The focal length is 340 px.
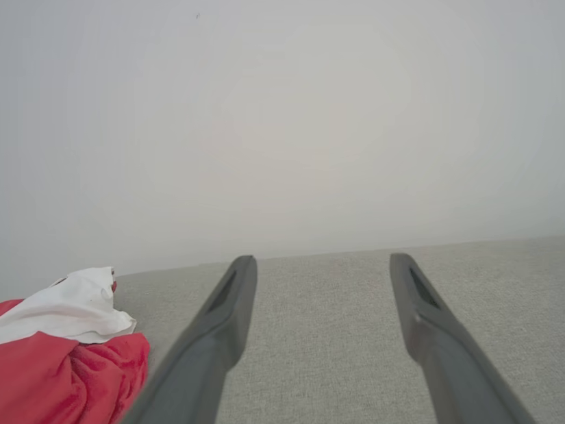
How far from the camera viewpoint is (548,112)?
1.734ft

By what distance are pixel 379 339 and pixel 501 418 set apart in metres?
0.265

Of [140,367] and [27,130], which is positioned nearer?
[140,367]

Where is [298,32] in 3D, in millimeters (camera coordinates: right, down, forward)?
(23, -264, 487)

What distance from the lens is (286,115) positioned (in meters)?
0.532

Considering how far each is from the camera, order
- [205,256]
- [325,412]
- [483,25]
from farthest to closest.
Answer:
[205,256]
[483,25]
[325,412]

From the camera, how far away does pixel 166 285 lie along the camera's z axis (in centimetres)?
47.0

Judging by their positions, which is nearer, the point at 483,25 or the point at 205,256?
the point at 483,25

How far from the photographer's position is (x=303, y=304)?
366 millimetres

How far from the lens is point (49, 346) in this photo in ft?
0.907

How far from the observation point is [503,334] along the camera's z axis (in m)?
0.267

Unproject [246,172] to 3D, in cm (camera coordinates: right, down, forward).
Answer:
(-5.7, -6.5, 56.9)

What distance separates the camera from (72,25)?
1.568 feet

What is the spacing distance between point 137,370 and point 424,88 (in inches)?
20.95

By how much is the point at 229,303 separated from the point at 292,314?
0.935 ft

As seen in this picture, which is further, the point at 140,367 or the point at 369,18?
the point at 369,18

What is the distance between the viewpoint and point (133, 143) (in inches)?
21.51

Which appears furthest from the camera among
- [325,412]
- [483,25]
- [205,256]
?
[205,256]

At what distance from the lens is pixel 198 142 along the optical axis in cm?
54.7

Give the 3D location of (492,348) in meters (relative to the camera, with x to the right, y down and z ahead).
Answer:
(0.174, 0.115, 0.257)

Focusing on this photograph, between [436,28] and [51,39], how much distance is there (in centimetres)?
55.0

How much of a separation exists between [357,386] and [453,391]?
0.762 ft

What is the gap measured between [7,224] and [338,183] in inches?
21.64
